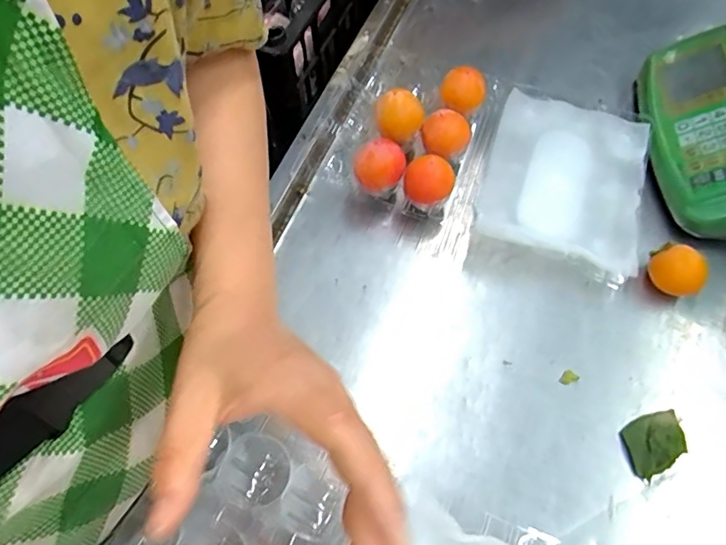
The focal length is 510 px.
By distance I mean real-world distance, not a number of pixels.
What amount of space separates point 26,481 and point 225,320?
12.0 centimetres

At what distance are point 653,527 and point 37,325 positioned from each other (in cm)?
40.3

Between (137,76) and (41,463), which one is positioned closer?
(137,76)

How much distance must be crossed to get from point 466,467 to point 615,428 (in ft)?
0.408

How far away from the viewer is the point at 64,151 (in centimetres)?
18.1

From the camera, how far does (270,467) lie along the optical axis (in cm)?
37.2

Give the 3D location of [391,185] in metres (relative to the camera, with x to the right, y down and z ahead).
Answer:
(0.027, -0.081, 0.474)

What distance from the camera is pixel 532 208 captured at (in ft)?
1.629

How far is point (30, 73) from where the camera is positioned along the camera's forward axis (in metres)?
0.168

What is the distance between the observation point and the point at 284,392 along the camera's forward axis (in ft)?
0.661

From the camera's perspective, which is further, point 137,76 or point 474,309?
point 474,309

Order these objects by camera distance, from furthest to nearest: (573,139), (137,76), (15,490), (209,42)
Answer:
(573,139) > (209,42) > (15,490) > (137,76)

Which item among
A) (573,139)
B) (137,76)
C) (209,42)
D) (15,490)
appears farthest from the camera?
(573,139)

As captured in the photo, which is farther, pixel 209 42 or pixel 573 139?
pixel 573 139

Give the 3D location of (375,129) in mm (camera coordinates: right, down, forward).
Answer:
(13, -144, 510)

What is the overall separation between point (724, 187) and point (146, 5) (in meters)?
0.473

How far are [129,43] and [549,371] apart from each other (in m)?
0.368

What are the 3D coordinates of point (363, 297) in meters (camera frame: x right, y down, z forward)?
(0.000, 0.022, 0.449)

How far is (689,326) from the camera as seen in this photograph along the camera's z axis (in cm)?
43.4

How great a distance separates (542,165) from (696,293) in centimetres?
17.9

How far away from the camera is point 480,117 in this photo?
20.98 inches

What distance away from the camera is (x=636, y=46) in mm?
603

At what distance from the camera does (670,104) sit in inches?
20.74
